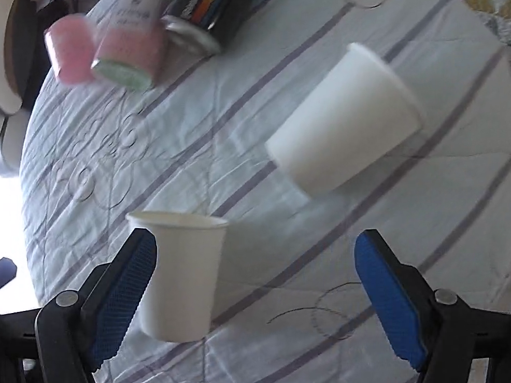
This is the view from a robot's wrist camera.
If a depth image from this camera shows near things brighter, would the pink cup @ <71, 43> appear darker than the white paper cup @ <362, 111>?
Yes.

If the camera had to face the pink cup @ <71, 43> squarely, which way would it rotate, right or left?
Left.

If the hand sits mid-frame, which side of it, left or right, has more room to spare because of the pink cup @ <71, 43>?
Right.

